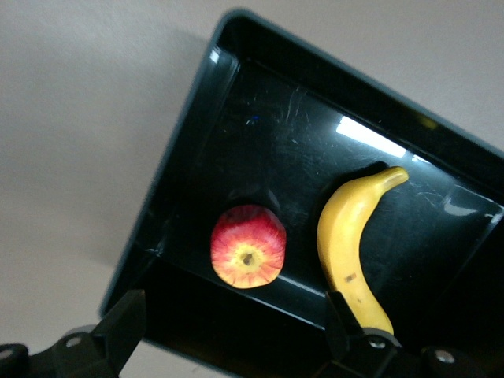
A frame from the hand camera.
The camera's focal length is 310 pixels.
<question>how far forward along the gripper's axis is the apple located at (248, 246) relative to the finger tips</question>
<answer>8.8cm</answer>
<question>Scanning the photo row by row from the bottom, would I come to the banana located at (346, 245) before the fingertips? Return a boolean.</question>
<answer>False</answer>
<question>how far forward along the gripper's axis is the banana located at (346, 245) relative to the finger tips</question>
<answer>11.5cm</answer>
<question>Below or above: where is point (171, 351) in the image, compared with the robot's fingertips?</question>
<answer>Below</answer>
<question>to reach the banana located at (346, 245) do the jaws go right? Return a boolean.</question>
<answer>True</answer>
